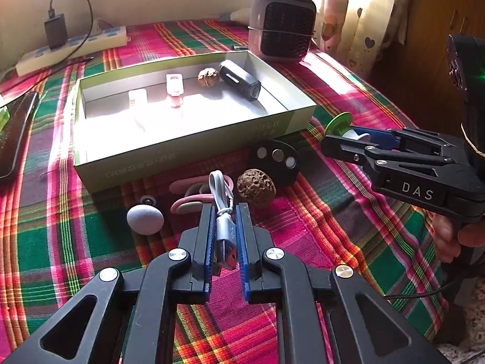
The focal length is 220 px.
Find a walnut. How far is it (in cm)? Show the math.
Pixel: (255, 185)
Edges: (241, 174), (272, 201)
Size in pixels = sqrt((272 - 241)^2 + (201 - 174)^2) = 41 px
Physical size: about 3.1 cm
Depth = focal length * physical size / size in pixels = 220 * 3.1 / 41 = 16.6 cm
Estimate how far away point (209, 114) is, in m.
0.249
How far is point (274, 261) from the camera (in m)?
0.072
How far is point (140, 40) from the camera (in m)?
0.402
